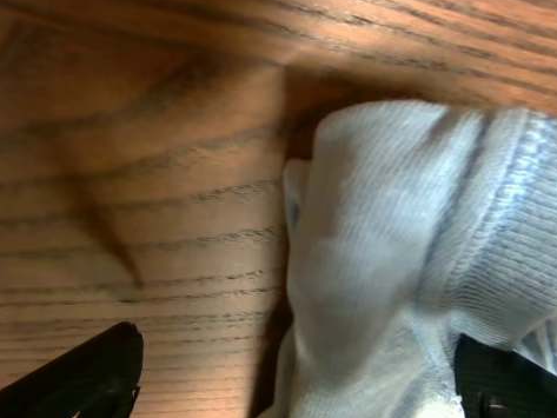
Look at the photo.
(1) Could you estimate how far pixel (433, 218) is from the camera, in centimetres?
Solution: ~7.8 centimetres
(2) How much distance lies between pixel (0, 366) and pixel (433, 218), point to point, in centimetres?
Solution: ~12.3 centimetres
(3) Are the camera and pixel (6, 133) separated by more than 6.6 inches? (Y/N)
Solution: N
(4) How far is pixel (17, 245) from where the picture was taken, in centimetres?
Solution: ~9.3 centimetres
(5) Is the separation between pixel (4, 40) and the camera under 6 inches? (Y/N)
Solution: Y
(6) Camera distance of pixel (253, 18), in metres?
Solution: ~0.073 metres
